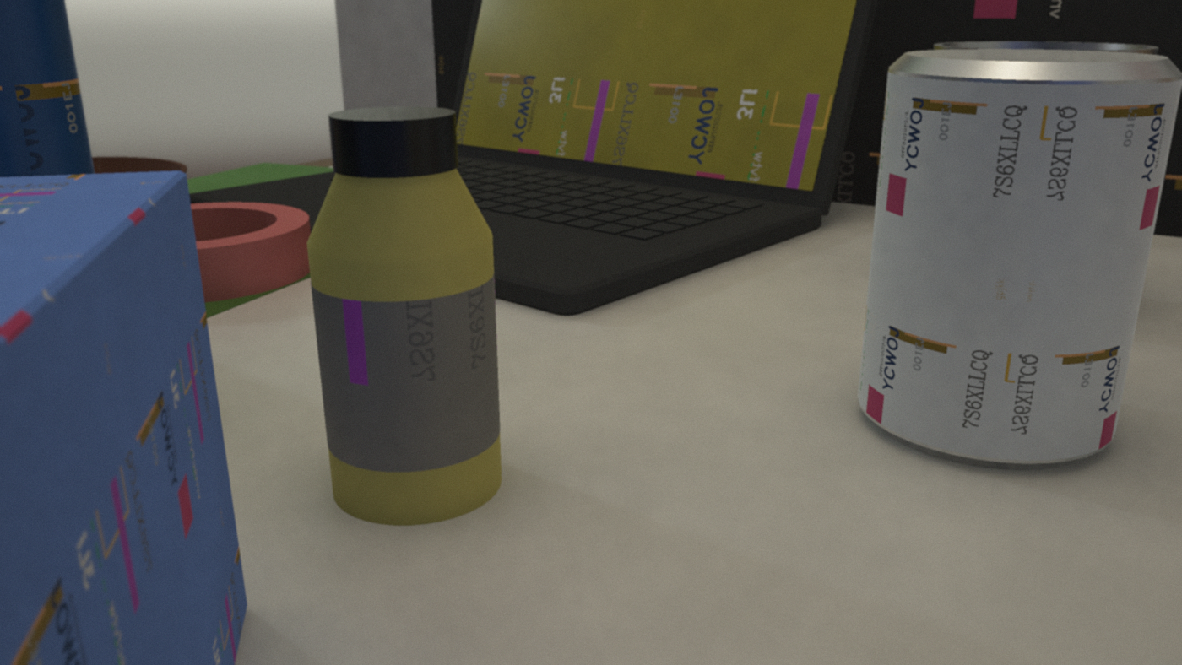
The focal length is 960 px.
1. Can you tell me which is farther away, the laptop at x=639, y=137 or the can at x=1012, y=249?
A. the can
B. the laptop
B
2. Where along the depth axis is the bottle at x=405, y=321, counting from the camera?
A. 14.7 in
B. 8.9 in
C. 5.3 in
B
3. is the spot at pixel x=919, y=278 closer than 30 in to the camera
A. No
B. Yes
B
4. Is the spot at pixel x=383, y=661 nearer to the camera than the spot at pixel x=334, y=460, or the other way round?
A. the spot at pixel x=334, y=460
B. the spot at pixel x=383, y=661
B
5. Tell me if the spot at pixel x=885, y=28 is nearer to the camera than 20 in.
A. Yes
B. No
B
